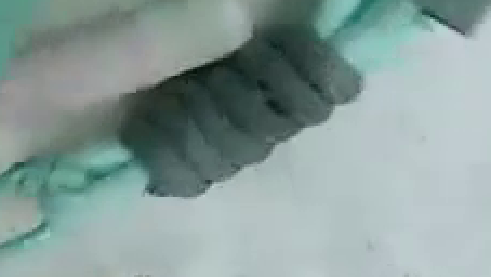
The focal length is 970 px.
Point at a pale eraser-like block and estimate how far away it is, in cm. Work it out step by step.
Location: (85, 66)
Endpoints: (103, 20), (127, 92)
Span in the image = sqrt((127 - 103)^2 + (92 - 20)^2) = 76 px
Actual span: about 1.4 cm
Depth = focal length * actual span / span in the image = 970 * 1.4 / 76 = 17.9 cm
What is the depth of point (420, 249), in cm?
20.0
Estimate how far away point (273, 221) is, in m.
0.195
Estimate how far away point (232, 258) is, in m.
0.196
